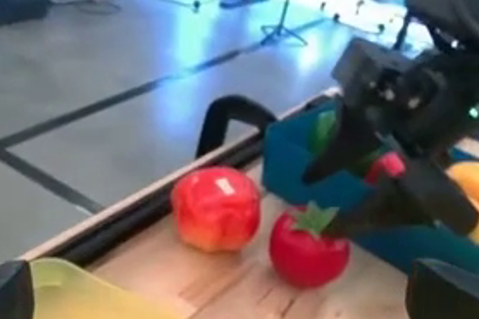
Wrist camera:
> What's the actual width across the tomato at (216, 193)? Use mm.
I'd estimate 75 mm.
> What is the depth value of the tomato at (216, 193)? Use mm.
479 mm or so.
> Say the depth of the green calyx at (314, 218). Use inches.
About 18.2 in.
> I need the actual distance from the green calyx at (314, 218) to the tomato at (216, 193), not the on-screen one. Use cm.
8.4 cm
